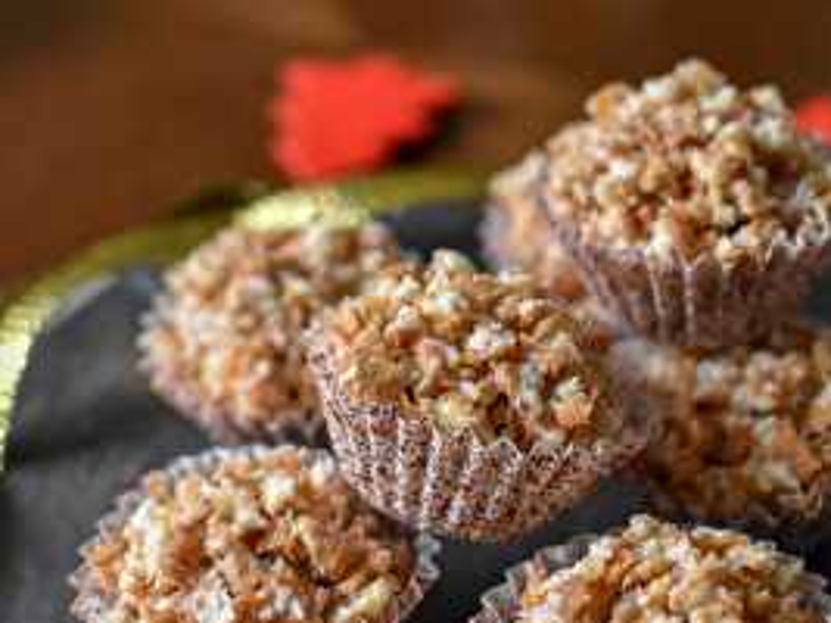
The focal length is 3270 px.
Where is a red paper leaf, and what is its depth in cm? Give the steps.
Location: (353, 113)
Opposite edges: (275, 132), (459, 88)
Size in the image = sqrt((459 - 275)^2 + (132 - 88)^2) = 189 px
Actual size: about 3.0 cm
Distance from the camera = focal length * actual size / size in the image = 3270 * 3.0 / 189 = 51.9 cm
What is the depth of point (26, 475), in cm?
40.9
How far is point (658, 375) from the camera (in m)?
0.399
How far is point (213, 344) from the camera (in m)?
0.406
